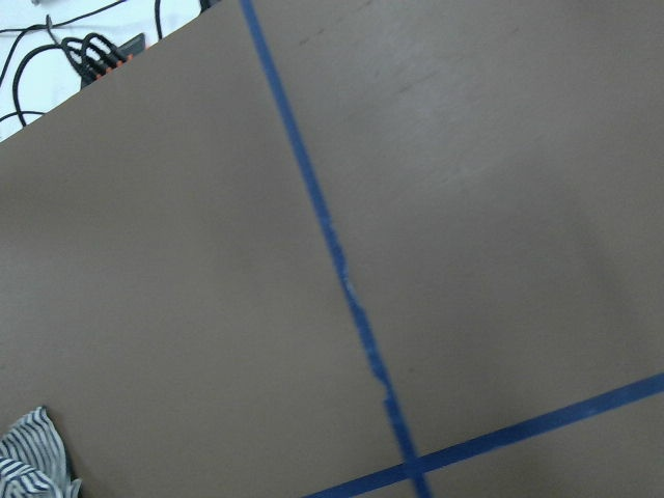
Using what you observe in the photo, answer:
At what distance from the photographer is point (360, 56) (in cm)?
36.4

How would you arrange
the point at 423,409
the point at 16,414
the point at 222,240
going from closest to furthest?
the point at 423,409
the point at 222,240
the point at 16,414

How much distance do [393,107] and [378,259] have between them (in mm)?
112

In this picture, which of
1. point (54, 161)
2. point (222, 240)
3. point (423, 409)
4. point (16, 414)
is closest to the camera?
point (423, 409)

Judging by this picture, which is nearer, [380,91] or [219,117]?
[380,91]

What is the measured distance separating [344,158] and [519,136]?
0.396ft

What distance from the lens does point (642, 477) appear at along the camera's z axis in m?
0.269

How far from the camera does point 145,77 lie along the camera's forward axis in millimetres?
425

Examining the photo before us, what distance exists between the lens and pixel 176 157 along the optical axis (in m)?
0.401

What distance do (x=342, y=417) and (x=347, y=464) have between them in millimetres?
30

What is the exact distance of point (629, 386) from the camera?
0.278 m

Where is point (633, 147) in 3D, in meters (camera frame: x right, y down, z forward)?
(0.186, -0.062, 0.297)

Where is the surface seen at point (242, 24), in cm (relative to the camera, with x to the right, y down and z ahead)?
(-7.6, -18.7, 40.2)

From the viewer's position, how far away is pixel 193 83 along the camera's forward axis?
1.339 feet

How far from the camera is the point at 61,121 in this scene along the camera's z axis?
0.448 metres

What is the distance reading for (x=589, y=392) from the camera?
0.284 meters

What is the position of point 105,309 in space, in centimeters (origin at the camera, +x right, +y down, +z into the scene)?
(-18.9, 5.2, 39.8)

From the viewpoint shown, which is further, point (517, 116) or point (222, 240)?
point (222, 240)

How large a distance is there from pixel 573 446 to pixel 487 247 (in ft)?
0.421

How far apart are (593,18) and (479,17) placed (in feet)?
0.241

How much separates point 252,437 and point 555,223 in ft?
0.827

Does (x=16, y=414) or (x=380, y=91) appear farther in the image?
(x=16, y=414)

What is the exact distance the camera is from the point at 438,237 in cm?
32.5
